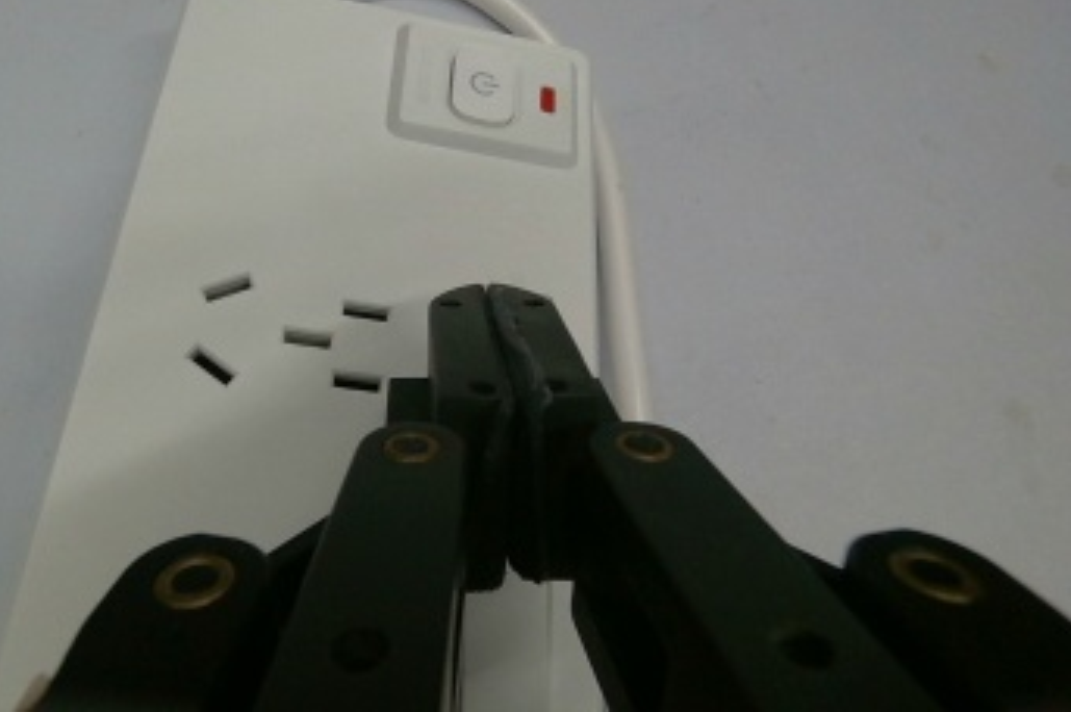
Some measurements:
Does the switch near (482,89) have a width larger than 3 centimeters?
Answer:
No
